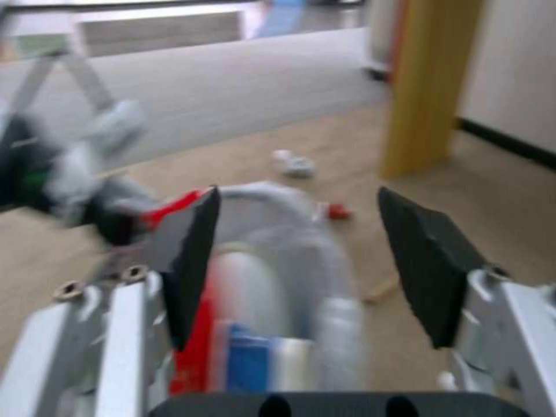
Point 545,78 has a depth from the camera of 104.7 cm.
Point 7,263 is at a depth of 77.9 cm.
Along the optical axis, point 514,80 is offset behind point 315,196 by 15.9 cm.
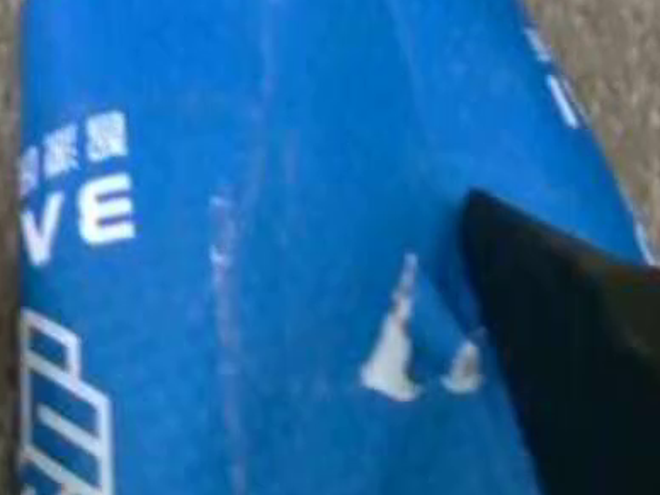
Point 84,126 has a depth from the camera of 13.7 cm.
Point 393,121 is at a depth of 15.1 cm.
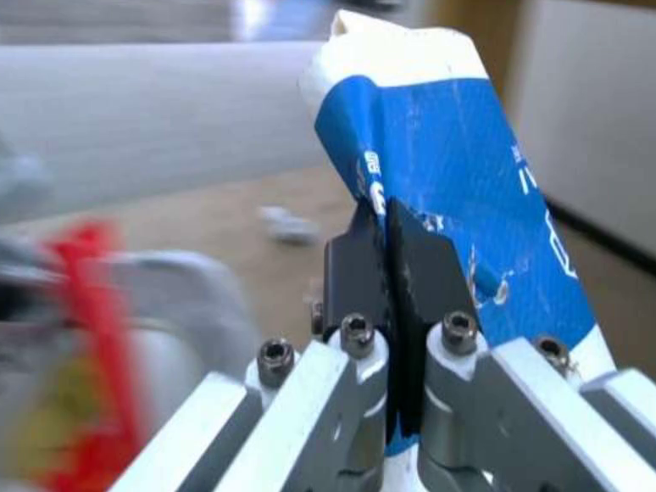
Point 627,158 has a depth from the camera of 121.0 cm.
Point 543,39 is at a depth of 137.6 cm.
